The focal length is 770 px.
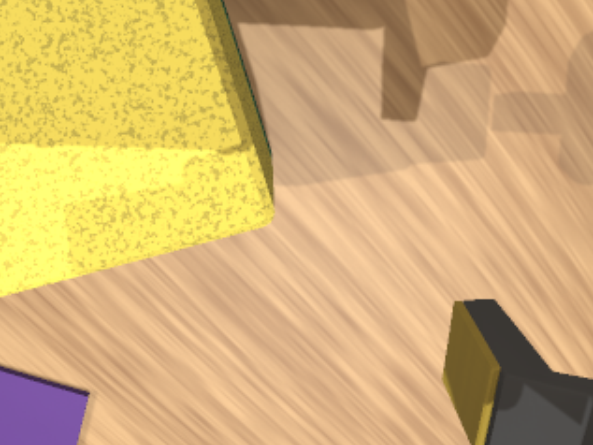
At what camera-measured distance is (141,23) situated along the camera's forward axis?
5.63 inches

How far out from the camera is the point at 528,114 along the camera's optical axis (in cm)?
19.5

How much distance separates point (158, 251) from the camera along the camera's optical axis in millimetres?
163

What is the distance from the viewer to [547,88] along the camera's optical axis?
0.19m

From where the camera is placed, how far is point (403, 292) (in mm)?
215

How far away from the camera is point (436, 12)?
183 mm

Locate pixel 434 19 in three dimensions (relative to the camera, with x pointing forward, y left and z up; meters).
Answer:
(0.184, -0.035, 0.050)

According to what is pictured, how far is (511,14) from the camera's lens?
0.603 feet

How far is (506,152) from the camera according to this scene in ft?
0.65

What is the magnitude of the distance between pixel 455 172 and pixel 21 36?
11.5 cm

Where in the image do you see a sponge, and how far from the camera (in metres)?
[23,120], 0.150 metres

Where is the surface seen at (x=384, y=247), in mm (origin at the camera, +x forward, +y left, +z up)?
(209, -24, -7)
